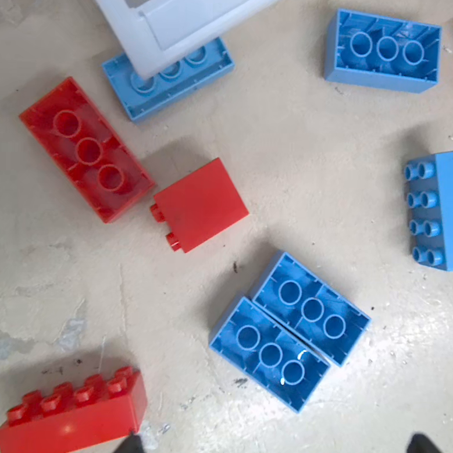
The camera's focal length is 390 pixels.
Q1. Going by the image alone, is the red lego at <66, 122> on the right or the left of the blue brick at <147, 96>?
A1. left

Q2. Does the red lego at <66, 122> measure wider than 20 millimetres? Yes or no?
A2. yes

